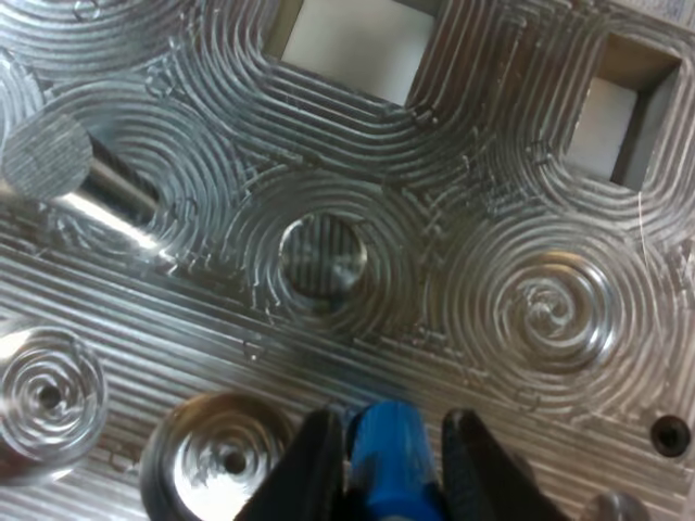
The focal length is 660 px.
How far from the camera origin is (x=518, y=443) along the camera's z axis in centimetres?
16.6

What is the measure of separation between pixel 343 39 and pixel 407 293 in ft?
0.227

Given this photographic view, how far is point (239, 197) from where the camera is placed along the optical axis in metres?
0.168

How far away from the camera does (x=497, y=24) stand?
0.174 meters

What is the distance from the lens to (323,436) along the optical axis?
0.301 ft

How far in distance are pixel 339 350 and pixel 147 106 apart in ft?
0.255

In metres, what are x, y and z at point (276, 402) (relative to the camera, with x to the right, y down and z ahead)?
(-0.020, 0.033, 0.165)

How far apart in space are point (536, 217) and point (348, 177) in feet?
0.163

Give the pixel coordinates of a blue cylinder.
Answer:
[390, 440]

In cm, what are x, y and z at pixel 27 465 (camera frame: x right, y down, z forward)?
(-7.9, 4.7, 16.1)

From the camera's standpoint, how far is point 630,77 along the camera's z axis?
0.588 ft

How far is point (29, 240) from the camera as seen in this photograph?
0.164m

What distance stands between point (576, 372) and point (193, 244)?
10.2cm

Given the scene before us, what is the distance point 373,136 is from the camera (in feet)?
0.559

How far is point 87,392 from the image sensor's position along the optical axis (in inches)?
6.43
